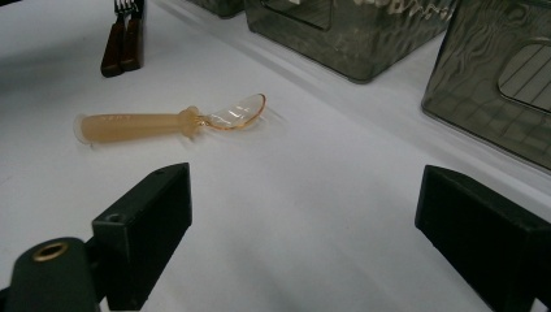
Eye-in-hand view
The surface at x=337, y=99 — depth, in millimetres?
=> 205 mm
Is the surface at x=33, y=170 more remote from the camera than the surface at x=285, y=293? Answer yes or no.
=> Yes
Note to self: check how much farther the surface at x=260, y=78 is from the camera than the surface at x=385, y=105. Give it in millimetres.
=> 35 mm
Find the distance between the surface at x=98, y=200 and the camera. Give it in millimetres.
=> 167 mm
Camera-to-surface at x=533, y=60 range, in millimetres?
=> 130 mm
